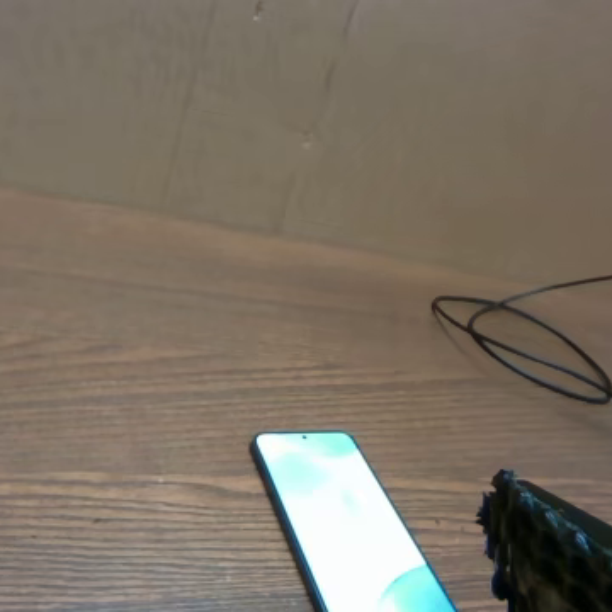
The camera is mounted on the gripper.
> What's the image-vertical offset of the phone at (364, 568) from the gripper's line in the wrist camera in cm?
down 18.0cm
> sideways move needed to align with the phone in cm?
right 7.1cm
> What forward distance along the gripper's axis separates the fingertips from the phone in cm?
13.0cm
